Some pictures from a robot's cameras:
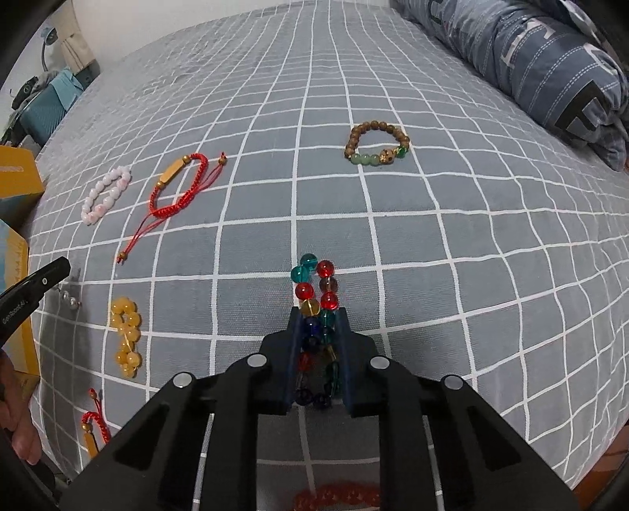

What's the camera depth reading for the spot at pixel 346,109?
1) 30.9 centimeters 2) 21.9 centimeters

2

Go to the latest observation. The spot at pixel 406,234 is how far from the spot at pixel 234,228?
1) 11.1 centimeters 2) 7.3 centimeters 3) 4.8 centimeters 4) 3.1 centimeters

1

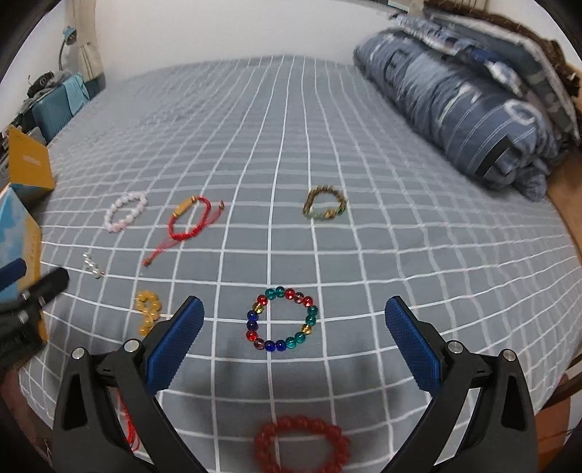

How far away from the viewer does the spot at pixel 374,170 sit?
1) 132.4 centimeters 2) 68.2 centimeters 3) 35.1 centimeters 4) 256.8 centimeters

3

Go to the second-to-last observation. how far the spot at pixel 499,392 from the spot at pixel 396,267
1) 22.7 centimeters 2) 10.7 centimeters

2

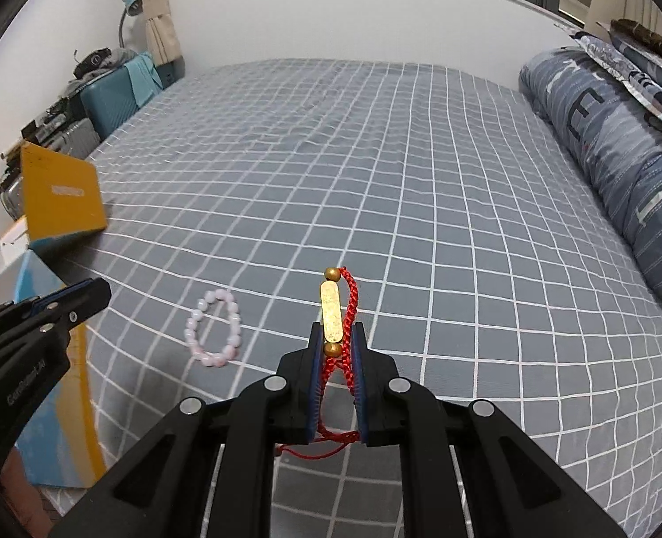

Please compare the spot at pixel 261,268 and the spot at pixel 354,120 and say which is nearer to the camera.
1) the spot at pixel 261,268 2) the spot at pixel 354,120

1

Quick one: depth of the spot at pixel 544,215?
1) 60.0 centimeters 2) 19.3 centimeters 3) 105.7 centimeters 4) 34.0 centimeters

4

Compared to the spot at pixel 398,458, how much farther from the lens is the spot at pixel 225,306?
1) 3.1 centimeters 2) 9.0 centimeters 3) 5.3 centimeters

2

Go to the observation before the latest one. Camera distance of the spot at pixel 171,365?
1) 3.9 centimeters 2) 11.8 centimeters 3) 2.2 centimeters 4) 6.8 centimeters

4

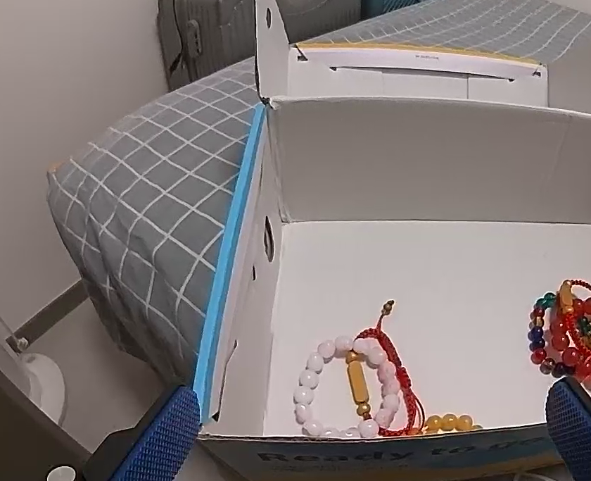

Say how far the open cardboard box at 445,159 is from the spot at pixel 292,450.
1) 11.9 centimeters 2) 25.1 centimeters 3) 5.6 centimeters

2

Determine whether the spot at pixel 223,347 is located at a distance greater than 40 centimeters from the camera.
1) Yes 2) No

2

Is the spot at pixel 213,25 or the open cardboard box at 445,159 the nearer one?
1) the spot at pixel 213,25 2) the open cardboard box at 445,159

2

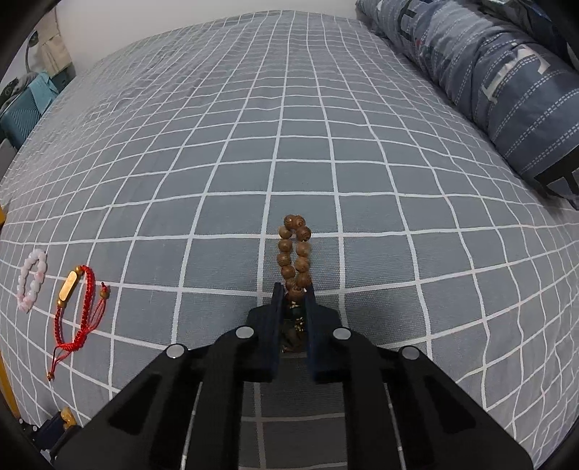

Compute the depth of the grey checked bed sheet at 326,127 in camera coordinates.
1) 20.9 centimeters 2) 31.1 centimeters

1

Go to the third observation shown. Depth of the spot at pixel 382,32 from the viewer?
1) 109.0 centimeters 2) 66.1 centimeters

2

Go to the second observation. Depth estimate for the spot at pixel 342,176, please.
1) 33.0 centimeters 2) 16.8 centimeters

1

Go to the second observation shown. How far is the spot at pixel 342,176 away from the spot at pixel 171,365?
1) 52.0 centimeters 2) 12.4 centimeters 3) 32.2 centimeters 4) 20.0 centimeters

3

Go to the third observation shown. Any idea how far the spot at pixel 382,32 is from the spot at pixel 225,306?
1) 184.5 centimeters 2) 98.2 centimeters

2

